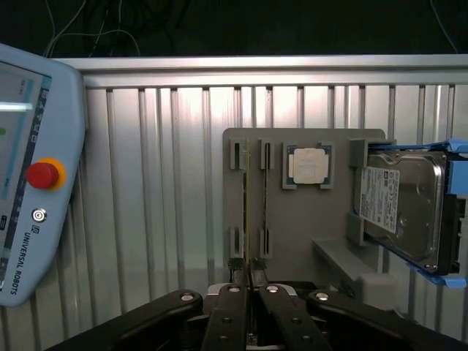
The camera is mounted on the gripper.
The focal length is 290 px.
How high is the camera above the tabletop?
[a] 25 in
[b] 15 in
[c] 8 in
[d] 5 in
b
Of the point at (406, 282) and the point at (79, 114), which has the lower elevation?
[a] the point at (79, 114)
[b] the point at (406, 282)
b
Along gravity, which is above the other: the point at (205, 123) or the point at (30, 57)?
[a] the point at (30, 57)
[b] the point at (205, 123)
a
